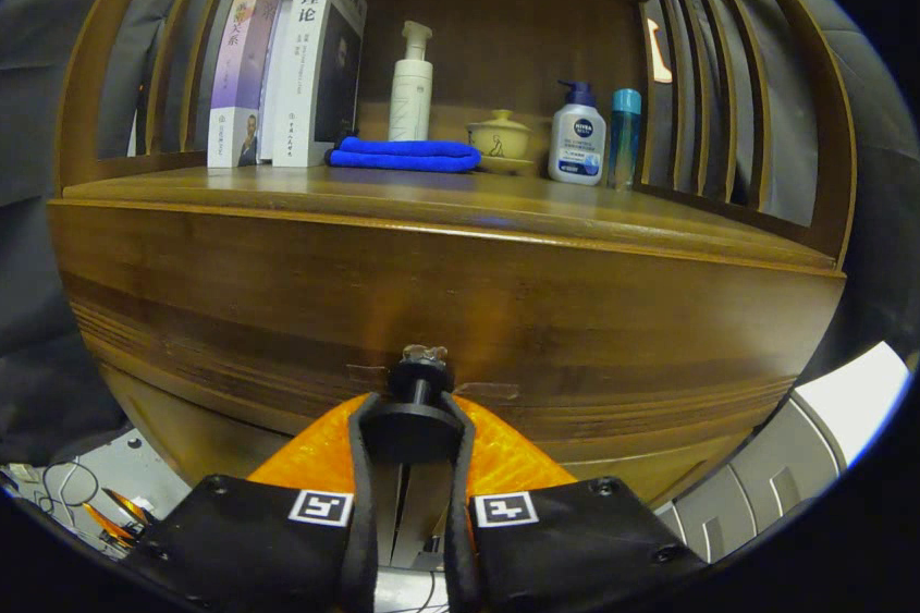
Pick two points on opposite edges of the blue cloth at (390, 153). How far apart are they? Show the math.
Real span ≈ 13.4 cm
Edges: (332, 150), (479, 158)
Apparent span = √((479 − 332)² + (158 − 150)²) = 147 px
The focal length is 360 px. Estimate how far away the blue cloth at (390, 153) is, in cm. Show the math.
Distance from the camera = focal length × real span / apparent span = 360 × 13.4 / 147 = 32.8 cm
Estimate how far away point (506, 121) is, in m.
0.372
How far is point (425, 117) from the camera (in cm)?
35.9
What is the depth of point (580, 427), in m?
0.145
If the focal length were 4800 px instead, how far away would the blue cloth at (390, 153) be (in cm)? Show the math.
Distance from the camera = focal length × real span / apparent span = 4800 × 13.4 / 147 = 437.6 cm
